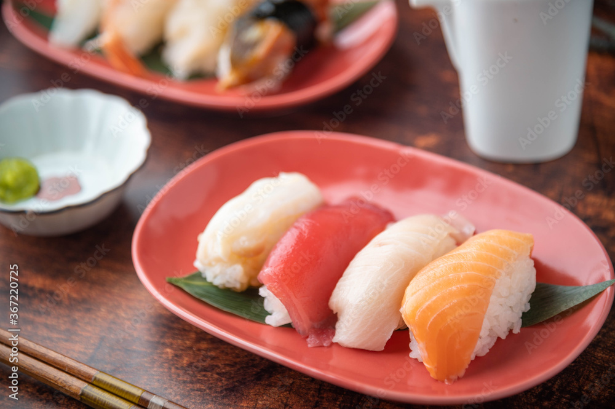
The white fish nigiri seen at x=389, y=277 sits 293 millimetres from the camera.
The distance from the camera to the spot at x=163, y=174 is 404 millimetres.
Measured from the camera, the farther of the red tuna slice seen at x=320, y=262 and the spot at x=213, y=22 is the spot at x=213, y=22.
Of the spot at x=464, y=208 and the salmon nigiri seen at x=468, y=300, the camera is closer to the salmon nigiri seen at x=468, y=300.
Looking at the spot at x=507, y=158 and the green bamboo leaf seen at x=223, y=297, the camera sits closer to the green bamboo leaf seen at x=223, y=297.
